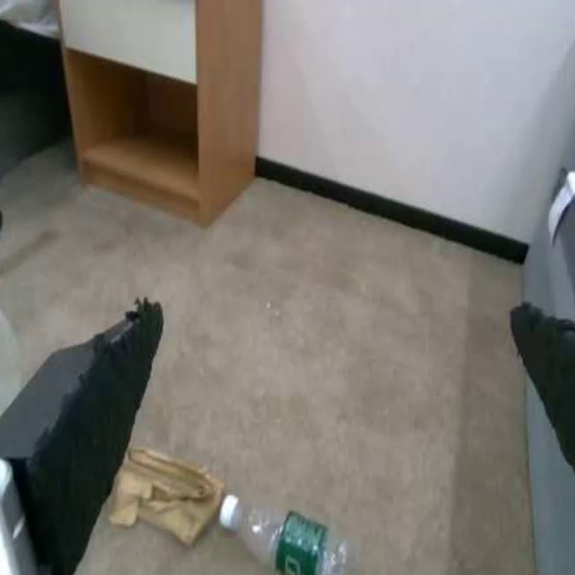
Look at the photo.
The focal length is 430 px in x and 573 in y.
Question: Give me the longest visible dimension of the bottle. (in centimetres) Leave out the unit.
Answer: 18.4

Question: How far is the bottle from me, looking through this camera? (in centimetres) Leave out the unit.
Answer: 54.5

